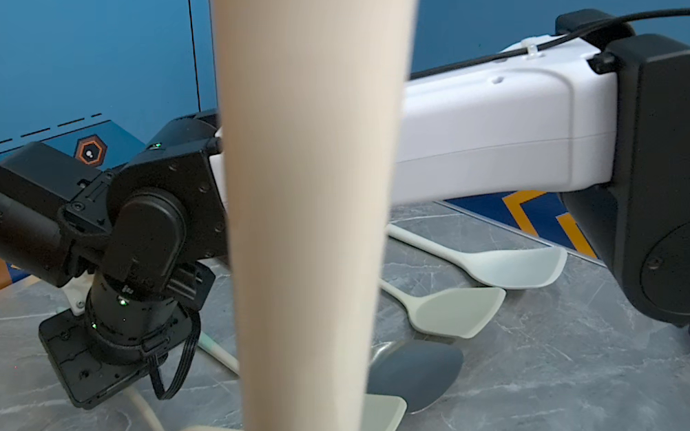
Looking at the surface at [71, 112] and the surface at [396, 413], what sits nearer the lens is the surface at [396, 413].
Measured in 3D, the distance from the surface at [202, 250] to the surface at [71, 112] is 44.3 cm.
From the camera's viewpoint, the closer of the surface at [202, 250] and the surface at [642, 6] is the surface at [202, 250].
